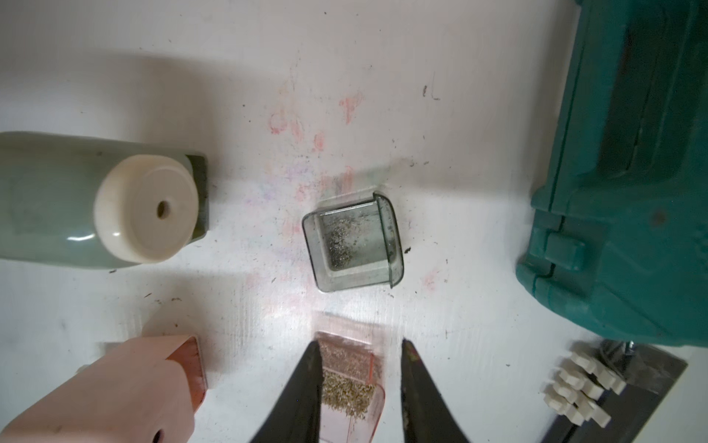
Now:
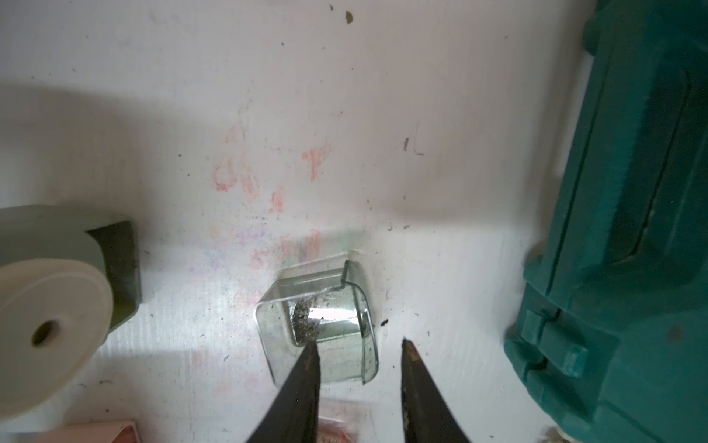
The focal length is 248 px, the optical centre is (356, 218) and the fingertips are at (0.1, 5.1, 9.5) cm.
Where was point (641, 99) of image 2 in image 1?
[620, 27]
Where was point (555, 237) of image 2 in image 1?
[555, 159]
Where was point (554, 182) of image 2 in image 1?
[553, 120]
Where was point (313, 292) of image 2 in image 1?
[348, 213]
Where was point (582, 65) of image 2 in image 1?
[574, 17]
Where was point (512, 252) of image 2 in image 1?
[520, 186]
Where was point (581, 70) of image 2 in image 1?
[573, 21]
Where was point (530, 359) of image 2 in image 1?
[539, 273]
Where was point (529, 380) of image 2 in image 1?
[537, 286]
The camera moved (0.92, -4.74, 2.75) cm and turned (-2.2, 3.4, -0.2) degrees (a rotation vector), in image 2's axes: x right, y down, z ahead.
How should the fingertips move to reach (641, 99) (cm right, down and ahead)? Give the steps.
In image 1: (620, 27)
Lens distortion: small, but non-square pixels can throw off triangulation
Depth ≈ 9.9 cm
Right of the camera ≈ 11.4 cm
Down from the camera ≈ -4.4 cm
From the fingertips = (right, down, depth) - fingertips = (11.4, -4.4, 9.9) - (0.1, 5.1, 9.5) = (11.3, -9.5, 0.4) cm
Between the fingers? no
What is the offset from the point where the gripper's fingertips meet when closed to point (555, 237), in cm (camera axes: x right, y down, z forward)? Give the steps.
In image 1: (555, 159)
Lens distortion: small, but non-square pixels can throw off triangulation
Depth ≈ 12.2 cm
Right of the camera = (x - centre x) × depth / focal length = (555 - 356) × 12.2 / 248 = 9.8 cm
Down from the camera = (y - centre y) × depth / focal length = (237 - 218) × 12.2 / 248 = 0.9 cm
From the fingertips = (right, down, depth) - fingertips = (9.8, 0.9, 12.2) - (0.1, 5.1, 9.5) = (9.7, -4.2, 2.7) cm
Between the fingers? no
